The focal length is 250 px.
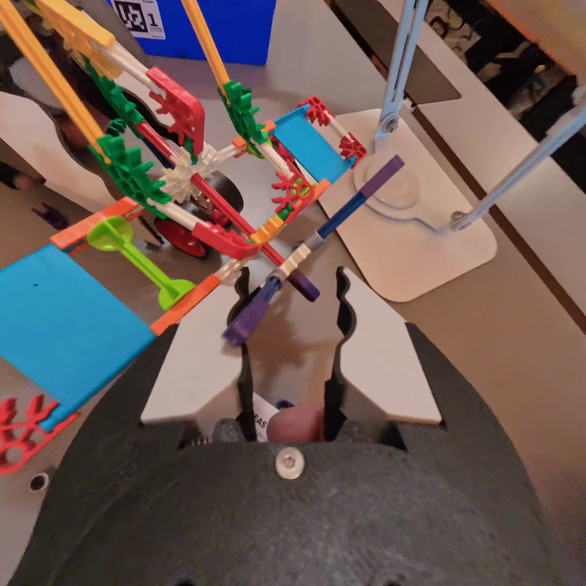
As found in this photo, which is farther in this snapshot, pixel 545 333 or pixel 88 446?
pixel 545 333

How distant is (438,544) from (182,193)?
15.8 cm

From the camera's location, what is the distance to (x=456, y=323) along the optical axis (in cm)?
22.2

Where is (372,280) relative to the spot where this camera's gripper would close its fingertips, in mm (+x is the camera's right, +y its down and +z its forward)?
(70, 4, 66)

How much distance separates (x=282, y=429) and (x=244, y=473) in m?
0.103

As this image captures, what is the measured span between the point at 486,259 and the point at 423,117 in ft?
0.709

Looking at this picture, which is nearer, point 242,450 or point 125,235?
point 242,450

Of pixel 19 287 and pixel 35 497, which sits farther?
pixel 35 497

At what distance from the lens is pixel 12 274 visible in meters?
0.093

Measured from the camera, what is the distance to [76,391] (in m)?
0.089

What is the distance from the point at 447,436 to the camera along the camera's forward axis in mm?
58

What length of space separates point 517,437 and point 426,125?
1.176 feet

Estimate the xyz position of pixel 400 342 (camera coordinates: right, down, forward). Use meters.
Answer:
(0.036, 0.017, 0.083)

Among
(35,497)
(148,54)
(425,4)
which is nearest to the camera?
(35,497)

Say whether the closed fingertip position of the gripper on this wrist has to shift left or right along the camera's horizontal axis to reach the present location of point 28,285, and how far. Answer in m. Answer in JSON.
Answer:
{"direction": "left", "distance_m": 0.101}

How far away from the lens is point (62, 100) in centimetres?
8.7

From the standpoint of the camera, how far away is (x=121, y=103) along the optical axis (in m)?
0.122

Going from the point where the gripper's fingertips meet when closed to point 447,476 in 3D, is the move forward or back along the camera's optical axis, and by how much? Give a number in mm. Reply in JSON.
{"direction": "back", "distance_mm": 102}

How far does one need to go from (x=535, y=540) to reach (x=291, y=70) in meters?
0.423

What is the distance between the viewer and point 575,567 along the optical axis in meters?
0.169

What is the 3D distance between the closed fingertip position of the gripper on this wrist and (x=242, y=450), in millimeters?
113

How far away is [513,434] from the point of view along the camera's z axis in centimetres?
19.5

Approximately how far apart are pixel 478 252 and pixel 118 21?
330 millimetres

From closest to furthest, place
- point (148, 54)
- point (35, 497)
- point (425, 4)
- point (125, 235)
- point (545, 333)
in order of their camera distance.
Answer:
point (125, 235)
point (35, 497)
point (425, 4)
point (545, 333)
point (148, 54)

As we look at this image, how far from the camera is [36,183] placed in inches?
7.40

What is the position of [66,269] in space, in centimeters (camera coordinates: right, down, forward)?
(-9.1, -0.9, 9.9)

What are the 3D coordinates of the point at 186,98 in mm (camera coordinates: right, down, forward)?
(-44, -80, 101)
